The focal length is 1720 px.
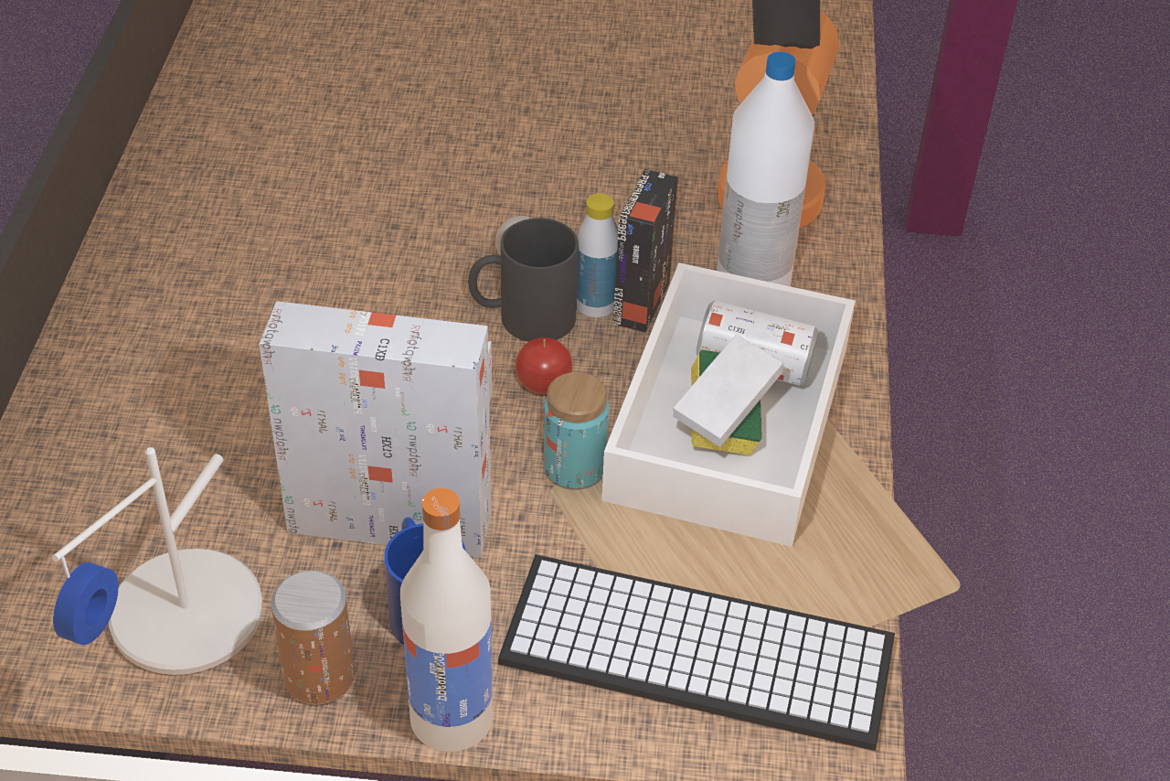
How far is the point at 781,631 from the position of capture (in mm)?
1642

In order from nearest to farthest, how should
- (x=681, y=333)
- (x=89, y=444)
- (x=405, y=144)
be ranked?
(x=89, y=444) < (x=681, y=333) < (x=405, y=144)

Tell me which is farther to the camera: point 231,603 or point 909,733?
point 909,733

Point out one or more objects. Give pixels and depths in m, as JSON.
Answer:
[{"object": "keyboard", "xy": [701, 651], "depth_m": 1.623}]

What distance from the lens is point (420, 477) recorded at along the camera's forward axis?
5.391 ft

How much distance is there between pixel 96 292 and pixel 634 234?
0.628 meters

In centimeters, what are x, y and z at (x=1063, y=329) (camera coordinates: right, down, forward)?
(91.8, -11.7, 330.2)

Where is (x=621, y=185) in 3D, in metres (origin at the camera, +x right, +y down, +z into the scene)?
(0.045, -0.255, 2.137)

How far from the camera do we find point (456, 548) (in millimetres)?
1397

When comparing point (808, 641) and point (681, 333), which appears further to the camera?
point (681, 333)

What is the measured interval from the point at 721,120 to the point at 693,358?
450 millimetres

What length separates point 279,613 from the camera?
4.961 feet

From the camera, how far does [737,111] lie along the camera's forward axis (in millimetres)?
1850

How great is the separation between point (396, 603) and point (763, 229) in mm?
609

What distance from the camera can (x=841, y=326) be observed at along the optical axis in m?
1.857

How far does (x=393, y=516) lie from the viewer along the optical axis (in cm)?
169.0

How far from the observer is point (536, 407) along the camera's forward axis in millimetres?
1865

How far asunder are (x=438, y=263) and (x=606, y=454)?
1.370 feet
